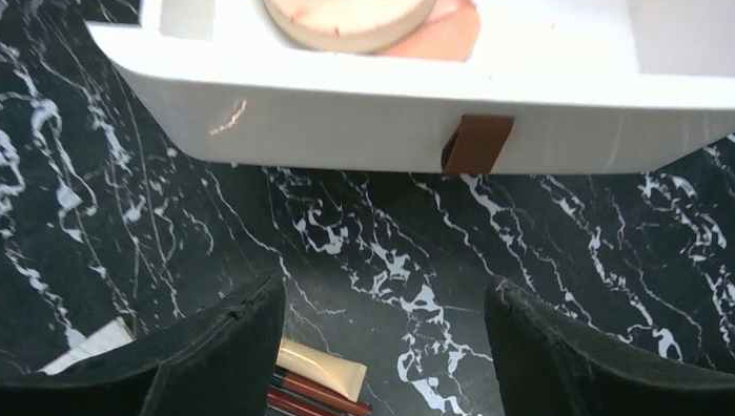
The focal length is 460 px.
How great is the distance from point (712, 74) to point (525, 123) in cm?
10.3

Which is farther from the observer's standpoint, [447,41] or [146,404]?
[447,41]

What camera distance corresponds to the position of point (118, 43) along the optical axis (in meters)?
0.150

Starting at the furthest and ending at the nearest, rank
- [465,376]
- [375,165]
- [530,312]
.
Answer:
1. [465,376]
2. [375,165]
3. [530,312]

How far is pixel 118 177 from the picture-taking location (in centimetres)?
35.7

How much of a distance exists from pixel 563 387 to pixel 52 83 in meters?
0.432

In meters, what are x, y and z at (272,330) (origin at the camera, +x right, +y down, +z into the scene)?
(-0.028, 0.036, 0.134)

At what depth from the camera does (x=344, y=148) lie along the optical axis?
19.5cm

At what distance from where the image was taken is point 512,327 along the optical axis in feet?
0.367

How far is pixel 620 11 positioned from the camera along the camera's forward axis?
0.253 m

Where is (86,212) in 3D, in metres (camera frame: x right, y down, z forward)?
(-0.208, 0.004, 0.346)

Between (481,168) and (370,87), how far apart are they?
0.069 meters

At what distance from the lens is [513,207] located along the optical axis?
388 millimetres

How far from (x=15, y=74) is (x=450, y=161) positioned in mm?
371

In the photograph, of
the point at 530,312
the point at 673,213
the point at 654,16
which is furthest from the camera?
the point at 673,213

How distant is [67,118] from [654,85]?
397 millimetres

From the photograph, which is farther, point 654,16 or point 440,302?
point 440,302

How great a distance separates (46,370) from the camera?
301 millimetres

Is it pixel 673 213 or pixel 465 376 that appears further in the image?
pixel 673 213

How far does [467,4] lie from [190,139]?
0.149m

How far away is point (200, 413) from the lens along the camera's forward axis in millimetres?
84

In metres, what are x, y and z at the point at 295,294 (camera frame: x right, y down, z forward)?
(-0.053, 0.066, 0.344)

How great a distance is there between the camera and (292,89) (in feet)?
0.506
